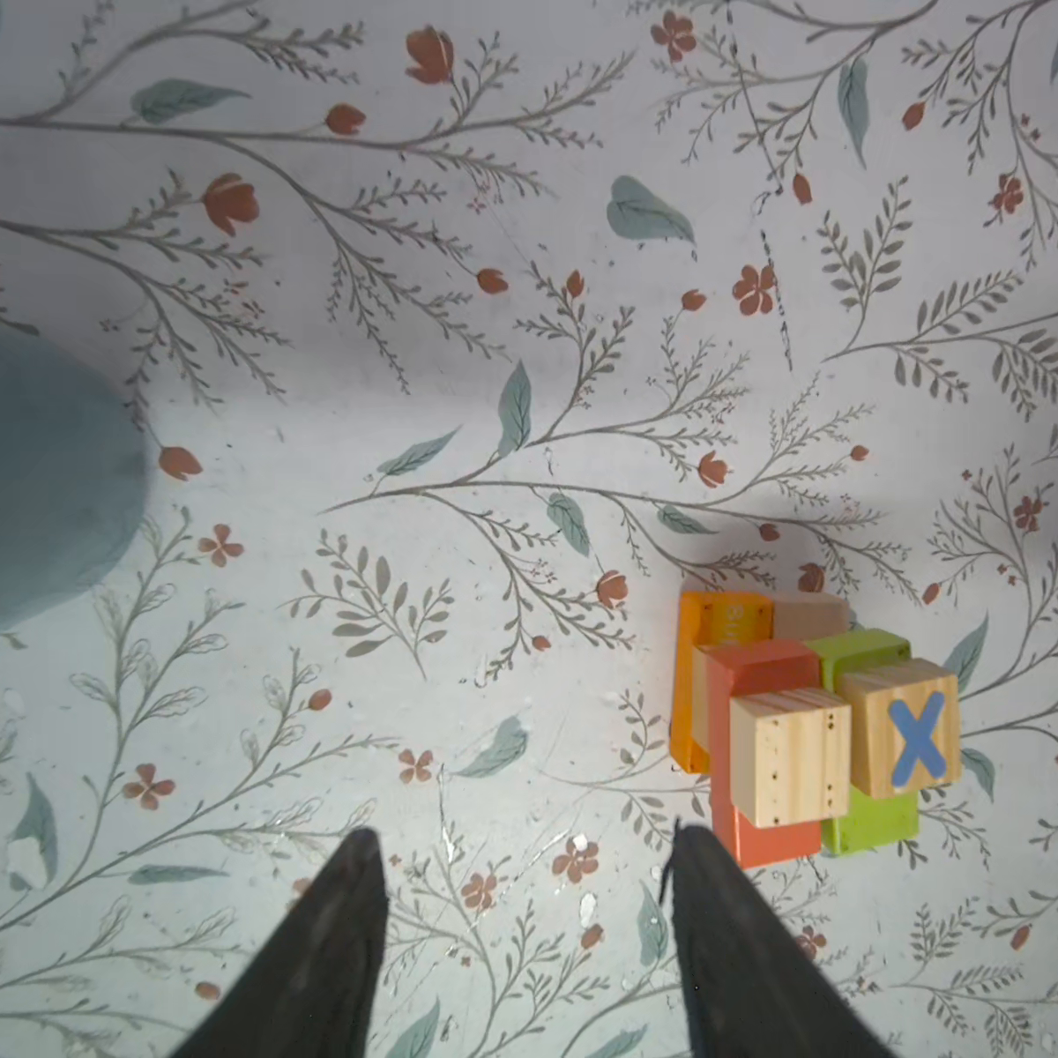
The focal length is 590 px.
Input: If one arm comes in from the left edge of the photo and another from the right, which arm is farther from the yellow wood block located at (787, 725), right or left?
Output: left
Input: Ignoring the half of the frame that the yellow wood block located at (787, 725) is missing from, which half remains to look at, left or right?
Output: right
